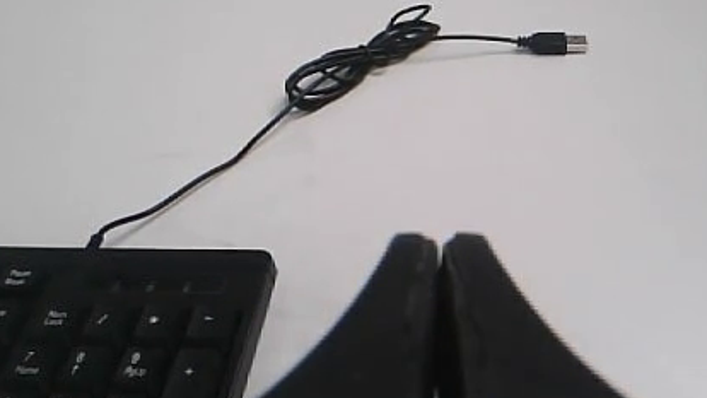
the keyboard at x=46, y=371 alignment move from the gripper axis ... 132 millimetres to the left, then 117 millimetres down
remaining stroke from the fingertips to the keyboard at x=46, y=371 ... 145 millimetres
